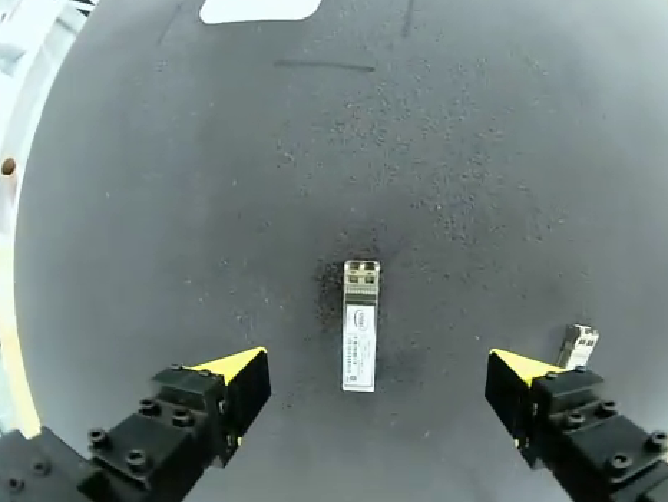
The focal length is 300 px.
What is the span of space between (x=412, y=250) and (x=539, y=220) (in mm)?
64

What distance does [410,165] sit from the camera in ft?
0.41

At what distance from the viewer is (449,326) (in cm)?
12.3

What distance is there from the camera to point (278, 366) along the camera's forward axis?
5.22 inches

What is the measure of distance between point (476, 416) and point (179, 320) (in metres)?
0.16

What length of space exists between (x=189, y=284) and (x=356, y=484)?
0.14 metres

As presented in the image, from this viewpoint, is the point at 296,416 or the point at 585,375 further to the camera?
the point at 296,416

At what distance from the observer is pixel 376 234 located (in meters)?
0.13

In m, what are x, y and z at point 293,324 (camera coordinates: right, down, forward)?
(-0.019, 0.033, 0.132)

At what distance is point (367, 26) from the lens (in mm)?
127

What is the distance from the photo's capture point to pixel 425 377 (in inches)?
4.87

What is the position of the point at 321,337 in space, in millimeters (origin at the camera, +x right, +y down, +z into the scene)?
(-6, 38, 130)

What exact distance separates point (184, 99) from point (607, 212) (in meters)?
0.24

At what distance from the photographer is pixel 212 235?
0.14 m

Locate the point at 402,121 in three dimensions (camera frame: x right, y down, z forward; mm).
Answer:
(30, -59, 125)

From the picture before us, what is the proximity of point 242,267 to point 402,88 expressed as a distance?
0.11 meters

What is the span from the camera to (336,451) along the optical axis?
129mm

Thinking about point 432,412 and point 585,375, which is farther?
point 432,412

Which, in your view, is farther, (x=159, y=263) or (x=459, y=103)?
(x=159, y=263)

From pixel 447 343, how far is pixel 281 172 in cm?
10.7

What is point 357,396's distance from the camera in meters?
0.13
